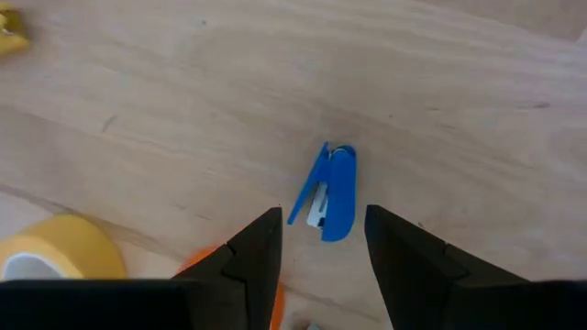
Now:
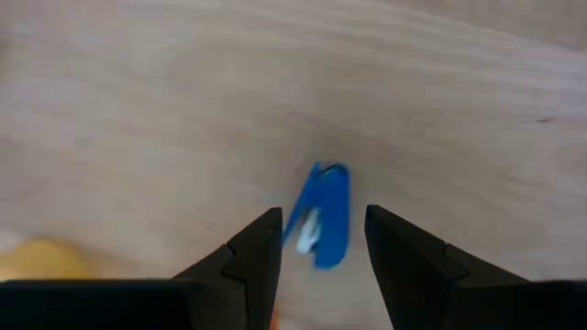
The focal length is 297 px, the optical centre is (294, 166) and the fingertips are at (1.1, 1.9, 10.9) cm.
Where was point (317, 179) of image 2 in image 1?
[326, 158]
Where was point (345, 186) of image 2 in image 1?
[352, 166]
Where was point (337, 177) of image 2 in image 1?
[346, 157]
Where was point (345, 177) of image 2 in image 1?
[353, 158]
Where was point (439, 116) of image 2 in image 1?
[442, 102]
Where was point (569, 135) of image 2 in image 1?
[566, 120]
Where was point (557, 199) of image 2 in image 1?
[554, 181]
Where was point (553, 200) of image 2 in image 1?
[550, 182]
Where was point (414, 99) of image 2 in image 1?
[418, 85]
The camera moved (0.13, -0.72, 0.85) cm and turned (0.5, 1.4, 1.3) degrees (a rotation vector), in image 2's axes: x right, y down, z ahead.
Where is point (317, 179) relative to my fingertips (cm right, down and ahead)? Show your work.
Match in image 1: (326, 158)
Lens distortion: small
Without the rotation = (326, 158) rotated by (-0.5, -1.4, -1.3) degrees = (319, 160)
Parallax in y = 160 - 179 = -19 px
Pixels from centre = 160 - 166 = -6 px
Depth = (focal length · move down - pixels from centre · move ahead) / parallax = (297 · (-0.72) - (-6) · 0.85) / (-19) = (-213.84 - (-5.1)) / (-19) = -208.74 / (-19) = 11.0 cm
Right of the camera = (x - centre x) · depth / focal length = (317 - 294) · 11.0 / 297 = 0.9 cm
Down from the camera = (y - centre y) · depth / focal length = (179 - 166) · 11.0 / 297 = 0.5 cm
Offset = (right, down, depth) - fingertips = (0.9, 0.5, 11.0) - (1.1, 1.9, 10.9) = (-0.2, -1.4, 0.1) cm
If I closed now, would that point be between the fingertips? maybe
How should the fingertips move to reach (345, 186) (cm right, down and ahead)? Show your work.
Match in image 1: (352, 166)
Lens distortion: small
Without the rotation = (352, 166) rotated by (-0.5, -1.4, -1.3) degrees = (345, 167)
Parallax in y = 167 - 186 = -19 px
Pixels from centre = 167 - 166 = 1 px
Depth = (focal length · move down - pixels from centre · move ahead) / parallax = (297 · (-0.72) - 1 · 0.85) / (-19) = (-213.84 - 0.85) / (-19) = -214.69 / (-19) = 11.3 cm
Right of the camera = (x - centre x) · depth / focal length = (345 - 294) · 11.3 / 297 = 1.9 cm
Down from the camera = (y - centre y) · depth / focal length = (186 - 166) · 11.3 / 297 = 0.8 cm
Offset = (right, down, depth) - fingertips = (1.9, 0.8, 11.3) - (1.1, 1.9, 10.9) = (0.8, -1.1, 0.4) cm
If I closed now, would that point be between the fingertips? maybe
